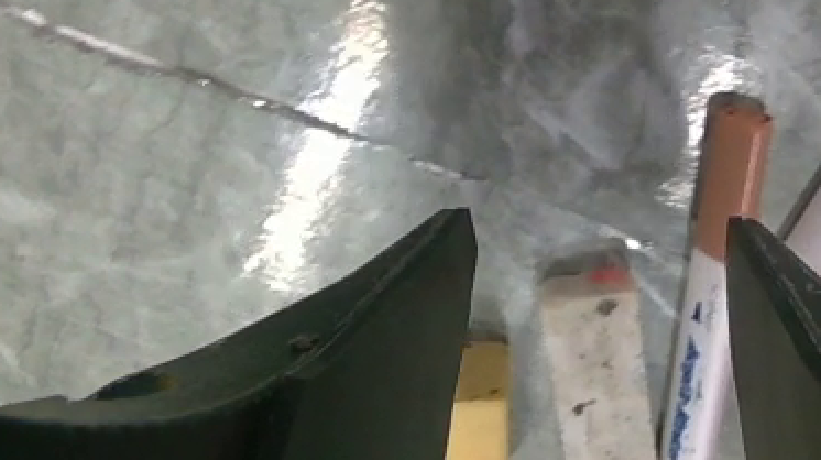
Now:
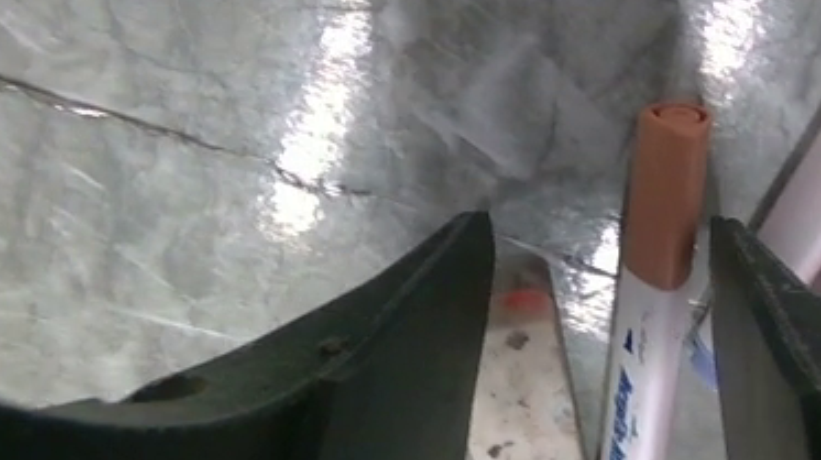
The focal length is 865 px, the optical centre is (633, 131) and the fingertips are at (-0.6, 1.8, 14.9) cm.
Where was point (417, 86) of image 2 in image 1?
[531, 89]
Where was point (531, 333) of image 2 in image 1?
[619, 301]
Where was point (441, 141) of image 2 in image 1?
[547, 136]
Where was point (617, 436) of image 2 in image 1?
[682, 400]
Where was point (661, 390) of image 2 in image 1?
[724, 357]
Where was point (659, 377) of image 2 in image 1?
[722, 345]
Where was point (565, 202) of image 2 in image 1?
[646, 191]
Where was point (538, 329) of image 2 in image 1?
[624, 298]
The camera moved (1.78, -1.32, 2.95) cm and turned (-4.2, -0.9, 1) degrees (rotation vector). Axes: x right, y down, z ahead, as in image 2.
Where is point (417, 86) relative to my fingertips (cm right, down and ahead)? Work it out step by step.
In image 1: (531, 89)
Lens distortion: small
Corrected for the turn = (531, 89) rotated by (4.2, 0.9, -1) degrees = (543, 27)
Disparity in x = 543 - 417 = 126 px
Pixels from centre = 543 - 633 = -90 px
Depth = (focal length * move right - pixels from centre * move ahead) / disparity = (865 * 1.78 - (-90) * 2.95) / 126 = (1539.7 - (-265.5)) / 126 = 1805.2 / 126 = 14.3 cm
Right of the camera = (x - centre x) * depth / focal length = (417 - 633) * 14.3 / 865 = -3.6 cm
Down from the camera = (y - centre y) * depth / focal length = (86 - 131) * 14.3 / 865 = -0.7 cm
From the fingertips = (right, down, depth) - fingertips = (-3.6, -0.7, 14.3) - (-0.6, 1.8, 14.9) = (-3.0, -2.5, -0.6) cm
Between the fingers? no
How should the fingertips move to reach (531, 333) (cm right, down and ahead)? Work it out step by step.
In image 1: (619, 301)
Lens distortion: small
Corrected for the turn = (619, 301) rotated by (4.2, 0.9, -1) degrees = (635, 236)
Disparity in x = 635 - 531 = 104 px
Pixels from centre = 635 - 633 = 2 px
Depth = (focal length * move right - pixels from centre * move ahead) / disparity = (865 * 1.78 - 2 * 2.95) / 104 = (1539.7 - 5.9) / 104 = 1533.8 / 104 = 14.7 cm
Right of the camera = (x - centre x) * depth / focal length = (531 - 633) * 14.7 / 865 = -1.7 cm
Down from the camera = (y - centre y) * depth / focal length = (333 - 131) * 14.7 / 865 = 3.4 cm
From the fingertips = (right, down, depth) - fingertips = (-1.7, 3.4, 14.7) - (-0.6, 1.8, 14.9) = (-1.1, 1.6, -0.2) cm
Between the fingers? yes
